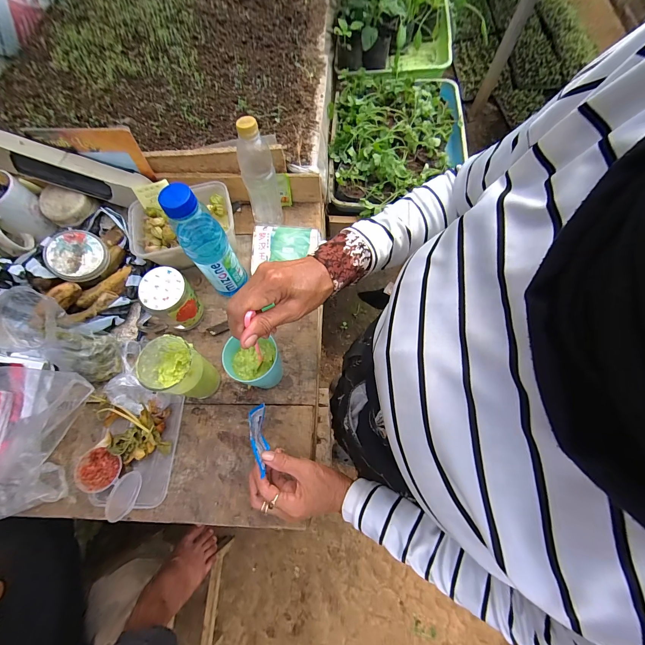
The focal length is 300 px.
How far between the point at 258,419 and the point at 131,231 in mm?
386

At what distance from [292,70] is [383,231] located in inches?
23.93

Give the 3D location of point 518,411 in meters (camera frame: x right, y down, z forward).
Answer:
(0.115, 0.053, 0.177)

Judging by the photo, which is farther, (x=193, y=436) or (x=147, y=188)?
(x=147, y=188)

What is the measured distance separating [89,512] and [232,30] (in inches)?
41.57

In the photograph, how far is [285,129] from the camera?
59.7cm

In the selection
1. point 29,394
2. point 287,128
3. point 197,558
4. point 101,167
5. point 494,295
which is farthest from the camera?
point 197,558

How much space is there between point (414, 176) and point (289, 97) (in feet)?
1.04

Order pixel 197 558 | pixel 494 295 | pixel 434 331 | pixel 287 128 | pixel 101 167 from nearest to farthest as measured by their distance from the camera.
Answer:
pixel 494 295, pixel 434 331, pixel 101 167, pixel 287 128, pixel 197 558

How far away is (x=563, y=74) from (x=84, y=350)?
2919 millimetres

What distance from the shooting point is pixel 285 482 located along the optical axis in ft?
1.29

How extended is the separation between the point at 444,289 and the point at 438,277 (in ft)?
0.04

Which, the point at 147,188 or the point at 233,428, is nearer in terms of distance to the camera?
the point at 233,428

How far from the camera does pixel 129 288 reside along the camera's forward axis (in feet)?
1.59

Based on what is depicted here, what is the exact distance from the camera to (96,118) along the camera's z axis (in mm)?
620

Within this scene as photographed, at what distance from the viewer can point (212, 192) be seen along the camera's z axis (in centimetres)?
53.7

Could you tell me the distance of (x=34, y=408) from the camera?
0.44 meters

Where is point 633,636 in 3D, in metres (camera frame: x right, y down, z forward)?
(0.155, 0.156, 0.149)

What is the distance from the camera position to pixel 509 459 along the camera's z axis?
17.8 cm

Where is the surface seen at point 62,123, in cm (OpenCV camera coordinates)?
(-55.2, -42.1, 62.6)

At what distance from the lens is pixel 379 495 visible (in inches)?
14.54

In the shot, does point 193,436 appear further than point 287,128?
No

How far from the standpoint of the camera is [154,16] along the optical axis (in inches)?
29.64
